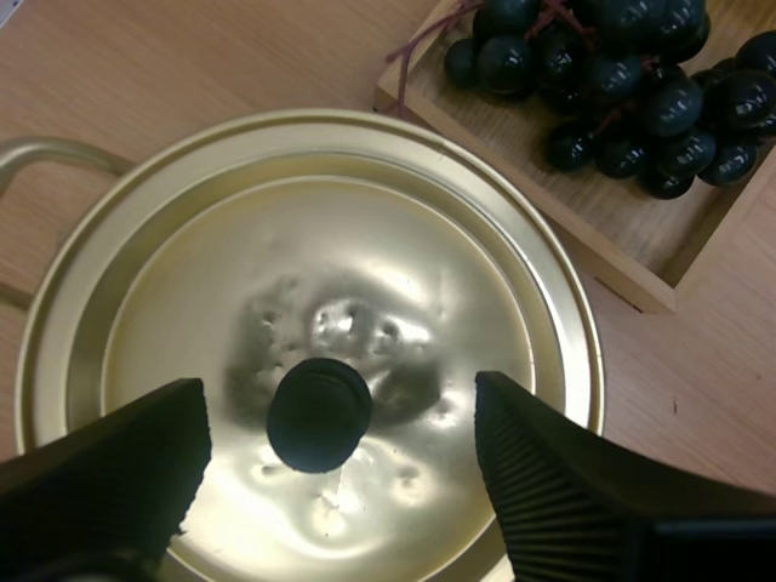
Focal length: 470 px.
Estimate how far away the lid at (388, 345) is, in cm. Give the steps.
Actual span: about 16.4 cm
Endpoints: (23, 345), (599, 345)
Apparent span = 599 - 23 = 576 px
Depth = focal length * actual span / apparent span = 470 * 16.4 / 576 = 13.4 cm
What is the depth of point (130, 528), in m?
0.084
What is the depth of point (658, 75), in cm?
17.4
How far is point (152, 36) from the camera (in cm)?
20.8
